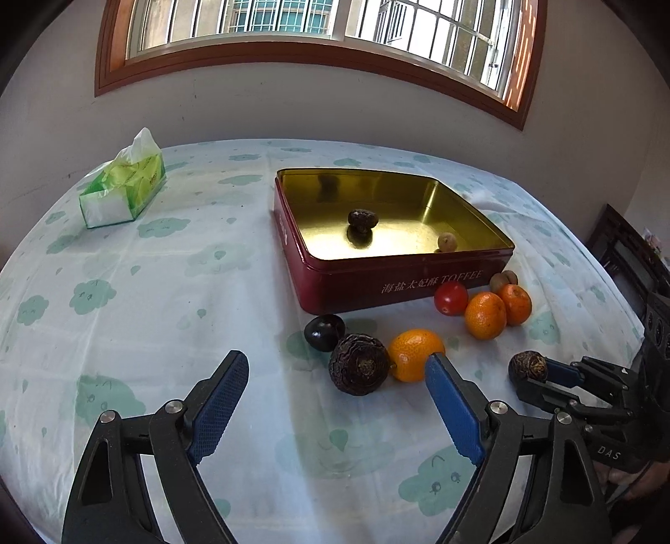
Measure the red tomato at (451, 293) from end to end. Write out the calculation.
Physical span ~ 3.0 cm
Edges: (451, 280), (451, 316)
Apparent span = 316 - 280 = 36 px
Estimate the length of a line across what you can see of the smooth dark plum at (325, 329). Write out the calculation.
Physical span ~ 2.7 cm
Edges: (312, 347), (336, 315)
Apparent span = sqrt((336 - 312)**2 + (347 - 315)**2) = 40 px
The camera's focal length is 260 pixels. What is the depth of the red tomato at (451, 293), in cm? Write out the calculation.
Depth = focal length * physical span / apparent span = 260 * 3.0 / 36 = 21.7 cm
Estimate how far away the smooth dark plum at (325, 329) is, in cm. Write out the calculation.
Depth = focal length * physical span / apparent span = 260 * 2.7 / 40 = 17.6 cm
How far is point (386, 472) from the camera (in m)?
0.117
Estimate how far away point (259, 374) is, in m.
0.151
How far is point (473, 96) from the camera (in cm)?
61.3
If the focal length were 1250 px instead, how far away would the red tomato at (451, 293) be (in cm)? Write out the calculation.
Depth = focal length * physical span / apparent span = 1250 * 3.0 / 36 = 104.2 cm
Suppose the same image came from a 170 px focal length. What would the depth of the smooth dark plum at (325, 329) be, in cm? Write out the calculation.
Depth = focal length * physical span / apparent span = 170 * 2.7 / 40 = 11.5 cm
